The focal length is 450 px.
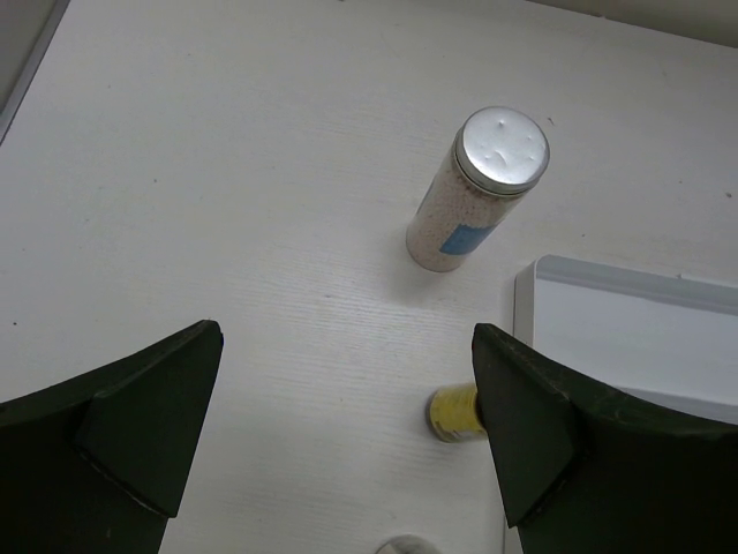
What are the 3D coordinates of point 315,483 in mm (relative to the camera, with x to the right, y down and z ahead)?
(-33, 150, 337)

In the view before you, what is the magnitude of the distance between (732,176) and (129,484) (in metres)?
0.619

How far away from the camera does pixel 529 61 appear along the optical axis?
1.649 feet

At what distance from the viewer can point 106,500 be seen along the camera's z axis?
0.086m

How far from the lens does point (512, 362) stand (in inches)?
4.24

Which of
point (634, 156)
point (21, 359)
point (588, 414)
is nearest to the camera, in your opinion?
point (588, 414)

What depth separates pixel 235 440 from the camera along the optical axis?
339mm

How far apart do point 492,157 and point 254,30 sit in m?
0.332

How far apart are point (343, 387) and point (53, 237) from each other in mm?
270

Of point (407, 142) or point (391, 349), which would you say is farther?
point (407, 142)

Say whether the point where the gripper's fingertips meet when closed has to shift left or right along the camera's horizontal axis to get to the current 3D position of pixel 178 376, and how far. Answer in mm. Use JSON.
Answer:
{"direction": "left", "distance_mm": 42}

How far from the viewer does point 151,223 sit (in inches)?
15.20

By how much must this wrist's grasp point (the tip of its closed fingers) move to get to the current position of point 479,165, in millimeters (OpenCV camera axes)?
(76, -86, 120)

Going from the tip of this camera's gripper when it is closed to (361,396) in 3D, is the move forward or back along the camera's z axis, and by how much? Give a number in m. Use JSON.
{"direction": "forward", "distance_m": 0.212}

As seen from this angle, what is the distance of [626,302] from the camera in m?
0.414

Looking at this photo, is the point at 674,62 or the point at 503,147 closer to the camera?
the point at 503,147

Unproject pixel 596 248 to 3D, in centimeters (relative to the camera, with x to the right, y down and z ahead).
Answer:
(22.8, -3.1, 43.4)

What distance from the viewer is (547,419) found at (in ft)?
0.286

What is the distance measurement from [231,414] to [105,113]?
11.82 inches

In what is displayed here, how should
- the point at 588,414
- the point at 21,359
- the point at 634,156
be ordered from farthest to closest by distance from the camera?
the point at 634,156, the point at 21,359, the point at 588,414

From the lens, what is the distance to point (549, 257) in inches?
15.21

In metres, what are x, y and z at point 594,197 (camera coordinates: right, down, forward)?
(0.236, -0.084, 0.453)

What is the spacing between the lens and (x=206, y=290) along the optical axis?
1.225 feet

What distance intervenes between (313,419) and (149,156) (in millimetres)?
274

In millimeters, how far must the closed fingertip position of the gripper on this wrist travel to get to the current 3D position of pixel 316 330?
228

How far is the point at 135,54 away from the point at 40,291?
0.248 m

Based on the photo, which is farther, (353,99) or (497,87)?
(497,87)
